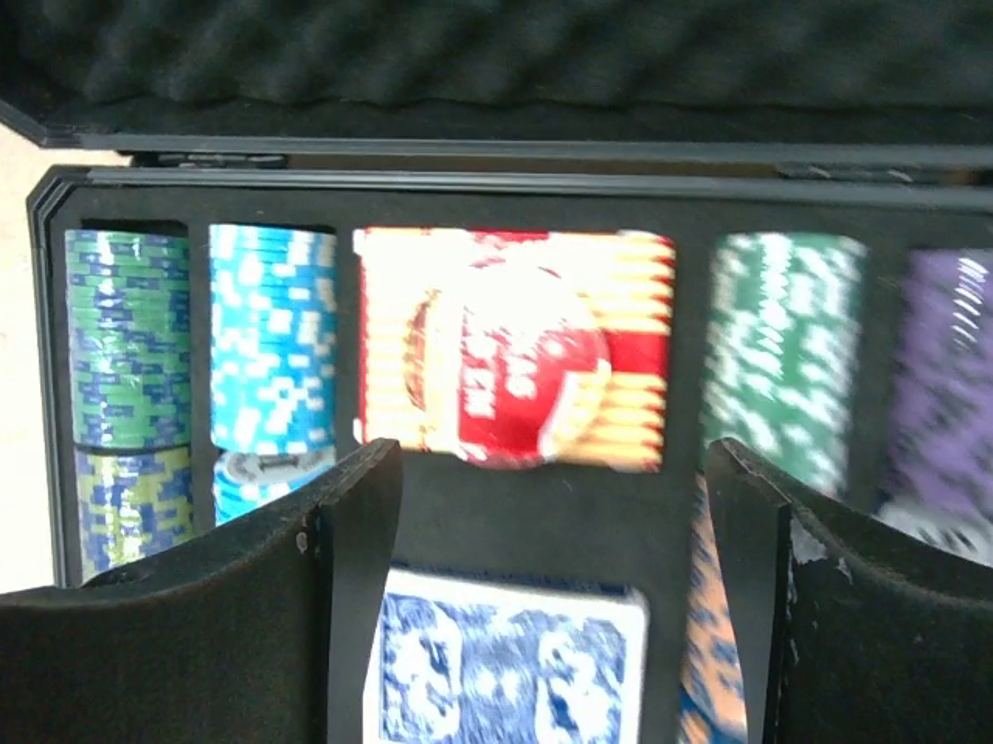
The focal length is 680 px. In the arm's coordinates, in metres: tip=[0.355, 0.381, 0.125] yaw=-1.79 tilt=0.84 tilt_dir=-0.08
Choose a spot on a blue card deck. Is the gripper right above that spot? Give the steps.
Blue card deck: pixel (506, 659)
Where the gripper would land: (580, 426)
Error right in the image ≈ -0.023 m
Error up in the image ≈ -0.075 m
Image right, in the arm's axes = (cos(yaw), sin(yaw)) = (cos(-1.79), sin(-1.79)) = (-0.217, -0.976)
Image up, in the arm's axes = (-sin(yaw), cos(yaw)) = (0.976, -0.217)
Move = error right * image right + error up * image up = -0.023 * (-0.217, -0.976) + (-0.075) * (0.976, -0.217) = (-0.068, 0.039) m
Goal = tip + move = (0.355, 0.381) + (-0.068, 0.039) = (0.287, 0.420) m
Distance to move = sqrt((-0.068)^2 + 0.039^2) = 0.078 m
Lined up (within 0.02 m)? 0.078 >= 0.02, so no
